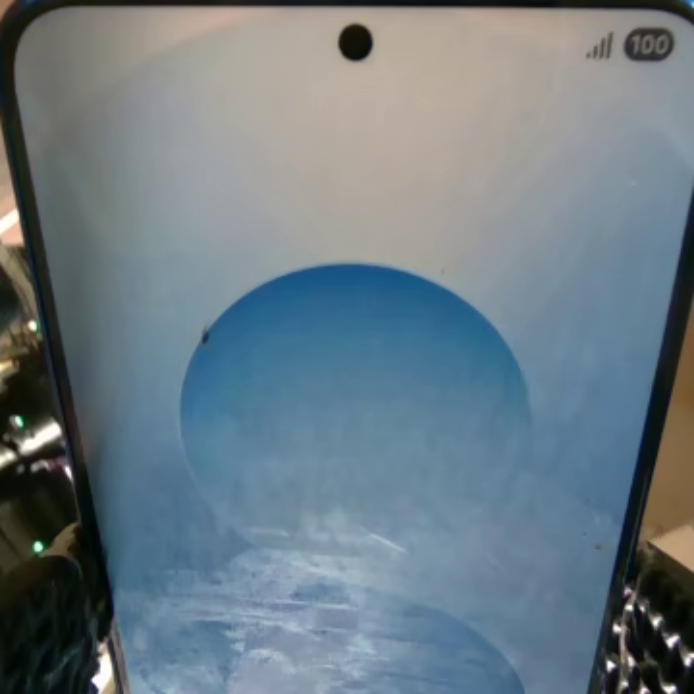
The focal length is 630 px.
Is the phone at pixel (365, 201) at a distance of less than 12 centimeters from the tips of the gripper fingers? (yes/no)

yes

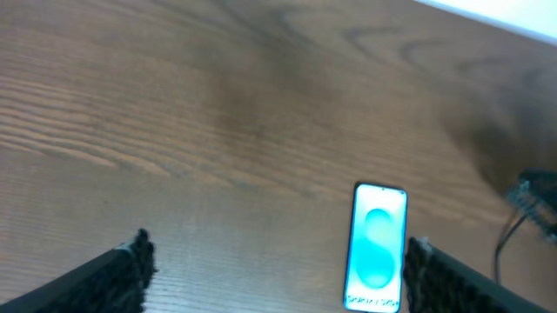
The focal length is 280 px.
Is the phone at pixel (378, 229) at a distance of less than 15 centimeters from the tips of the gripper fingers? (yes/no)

no

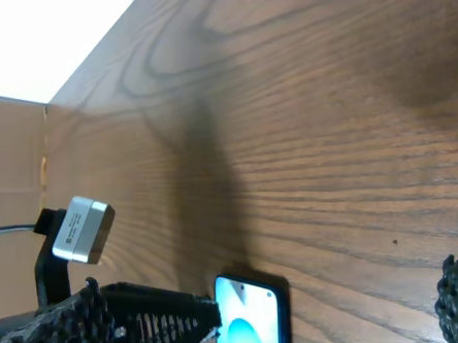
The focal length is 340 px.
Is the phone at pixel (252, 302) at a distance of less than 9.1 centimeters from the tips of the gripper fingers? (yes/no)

no

